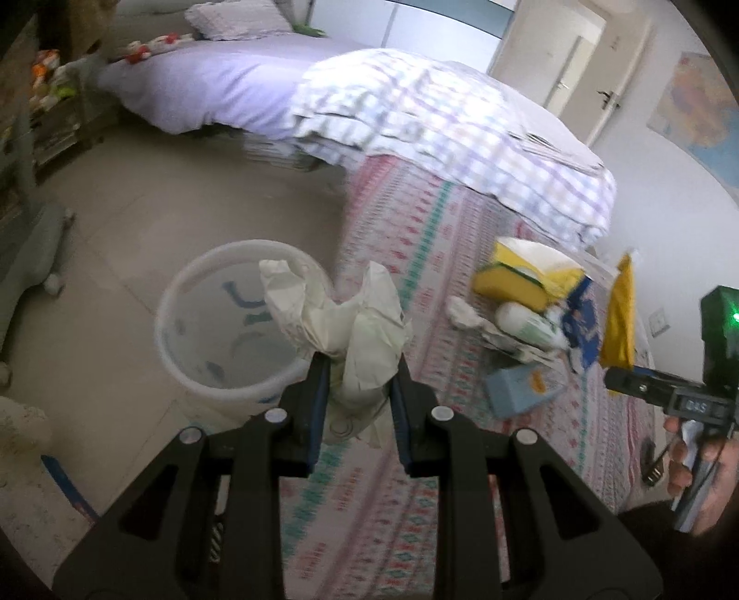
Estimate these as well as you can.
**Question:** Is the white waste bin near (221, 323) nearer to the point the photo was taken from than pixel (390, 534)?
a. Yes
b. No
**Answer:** b

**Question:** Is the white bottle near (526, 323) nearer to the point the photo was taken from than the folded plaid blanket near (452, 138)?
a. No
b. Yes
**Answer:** b

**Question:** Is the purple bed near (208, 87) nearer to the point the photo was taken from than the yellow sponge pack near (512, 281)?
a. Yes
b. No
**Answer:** b

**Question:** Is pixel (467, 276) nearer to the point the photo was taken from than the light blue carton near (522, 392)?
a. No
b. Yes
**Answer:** a

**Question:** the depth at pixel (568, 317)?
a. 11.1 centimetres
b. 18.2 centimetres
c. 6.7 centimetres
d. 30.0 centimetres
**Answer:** d

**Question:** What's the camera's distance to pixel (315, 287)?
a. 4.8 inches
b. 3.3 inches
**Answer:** a

